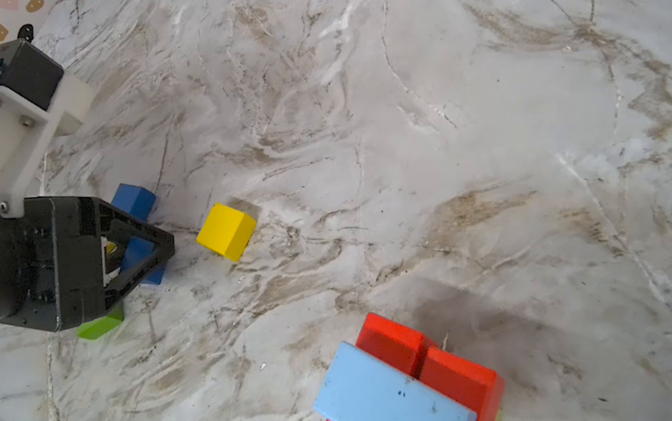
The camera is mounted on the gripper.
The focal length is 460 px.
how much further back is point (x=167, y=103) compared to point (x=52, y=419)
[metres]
Seen from the camera, point (x=167, y=103) lies further off than point (x=52, y=419) by about 0.09 m.
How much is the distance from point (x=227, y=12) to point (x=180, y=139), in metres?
The straight-line distance between point (x=227, y=12) and point (x=180, y=139) is 0.13 m.
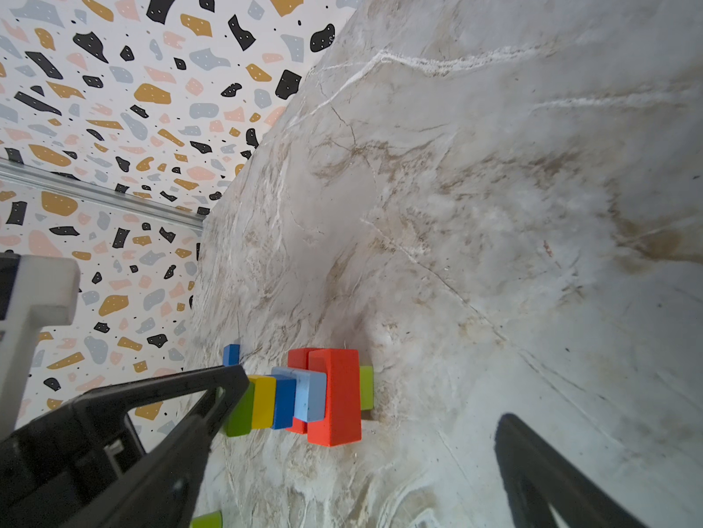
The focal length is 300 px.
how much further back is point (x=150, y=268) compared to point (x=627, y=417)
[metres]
Seen from the camera, point (x=150, y=268) lies further off than point (x=627, y=417) by about 0.66 m.
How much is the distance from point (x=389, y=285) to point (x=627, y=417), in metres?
The straight-line distance between point (x=389, y=285) and point (x=627, y=417) is 0.15 m.
